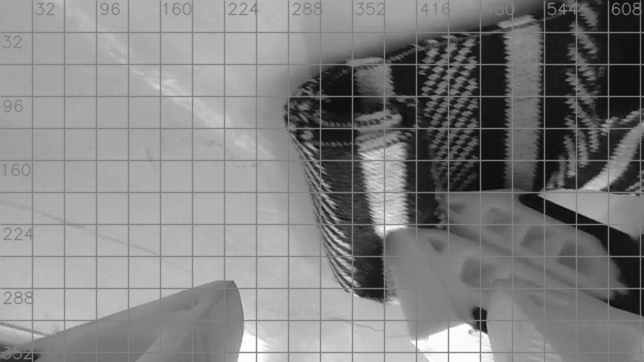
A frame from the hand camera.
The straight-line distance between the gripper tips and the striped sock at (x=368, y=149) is 3.4 cm.
